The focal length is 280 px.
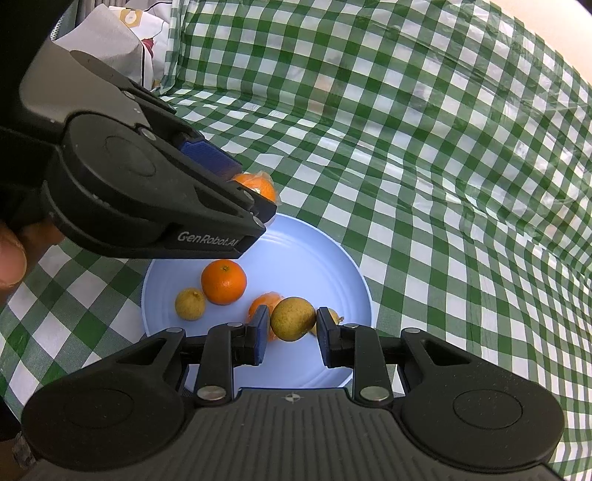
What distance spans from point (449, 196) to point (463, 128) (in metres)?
0.147

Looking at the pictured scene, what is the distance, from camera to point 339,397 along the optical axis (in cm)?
5.7

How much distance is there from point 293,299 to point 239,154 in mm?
313

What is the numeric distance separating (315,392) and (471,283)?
0.359 metres

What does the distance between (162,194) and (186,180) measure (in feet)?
0.065

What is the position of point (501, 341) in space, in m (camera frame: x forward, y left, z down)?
(0.269, -0.270, 0.122)

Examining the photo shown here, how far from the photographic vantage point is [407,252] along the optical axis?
1.097 feet

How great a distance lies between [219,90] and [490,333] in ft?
2.205

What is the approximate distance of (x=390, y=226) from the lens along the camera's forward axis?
0.358 m

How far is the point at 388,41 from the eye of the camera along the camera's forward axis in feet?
1.283

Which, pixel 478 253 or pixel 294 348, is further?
pixel 478 253

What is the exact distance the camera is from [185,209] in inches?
2.74

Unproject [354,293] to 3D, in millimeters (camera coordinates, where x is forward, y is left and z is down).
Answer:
(258, -58, 44)

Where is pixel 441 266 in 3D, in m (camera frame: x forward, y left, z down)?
(0.333, -0.198, 0.025)

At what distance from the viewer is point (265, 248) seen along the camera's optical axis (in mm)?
284

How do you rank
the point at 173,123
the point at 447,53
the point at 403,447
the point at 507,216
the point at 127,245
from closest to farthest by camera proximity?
the point at 403,447 < the point at 127,245 < the point at 173,123 < the point at 447,53 < the point at 507,216

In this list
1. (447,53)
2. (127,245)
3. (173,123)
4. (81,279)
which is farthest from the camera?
(447,53)

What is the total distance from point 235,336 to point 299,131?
1.483 feet

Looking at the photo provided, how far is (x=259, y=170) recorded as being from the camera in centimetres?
38.0

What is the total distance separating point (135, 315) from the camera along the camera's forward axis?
8.03 inches

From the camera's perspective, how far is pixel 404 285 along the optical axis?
30.5cm

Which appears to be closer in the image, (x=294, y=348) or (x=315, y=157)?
(x=294, y=348)
